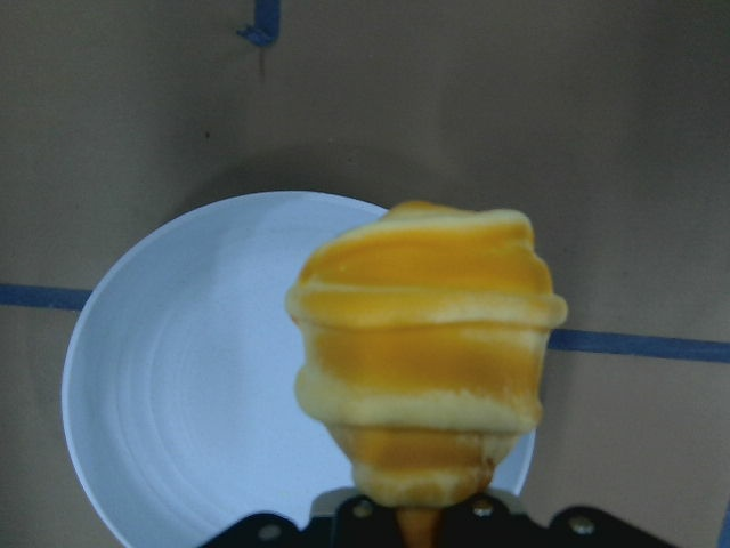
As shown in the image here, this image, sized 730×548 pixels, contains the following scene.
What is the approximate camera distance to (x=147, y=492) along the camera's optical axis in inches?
9.80

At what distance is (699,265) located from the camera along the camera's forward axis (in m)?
0.236

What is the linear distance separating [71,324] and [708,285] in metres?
0.293

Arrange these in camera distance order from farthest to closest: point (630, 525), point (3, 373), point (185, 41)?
point (3, 373), point (185, 41), point (630, 525)

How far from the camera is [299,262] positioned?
0.231 m

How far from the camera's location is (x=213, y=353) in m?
0.245

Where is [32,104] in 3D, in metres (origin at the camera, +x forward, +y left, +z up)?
(0.224, 0.142, 0.073)

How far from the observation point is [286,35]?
0.712 ft

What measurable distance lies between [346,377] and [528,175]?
0.479ft

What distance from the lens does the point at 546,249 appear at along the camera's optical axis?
23.6 cm

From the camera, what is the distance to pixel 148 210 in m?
0.234

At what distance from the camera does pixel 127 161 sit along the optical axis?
0.229 m

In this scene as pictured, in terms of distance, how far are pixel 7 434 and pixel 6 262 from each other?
3.49 inches

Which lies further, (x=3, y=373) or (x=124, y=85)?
(x=3, y=373)

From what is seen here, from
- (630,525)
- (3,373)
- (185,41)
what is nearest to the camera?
(630,525)

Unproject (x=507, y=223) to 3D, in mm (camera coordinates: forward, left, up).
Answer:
(133, -35, 13)

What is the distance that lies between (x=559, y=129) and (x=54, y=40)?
21.4 cm

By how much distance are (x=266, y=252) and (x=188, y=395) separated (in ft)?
0.263

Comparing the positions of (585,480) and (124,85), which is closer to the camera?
(124,85)

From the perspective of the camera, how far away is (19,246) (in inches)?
9.39

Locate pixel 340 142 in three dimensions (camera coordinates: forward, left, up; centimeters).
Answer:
(22.7, 1.1, 5.7)

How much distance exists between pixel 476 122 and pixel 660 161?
81 mm
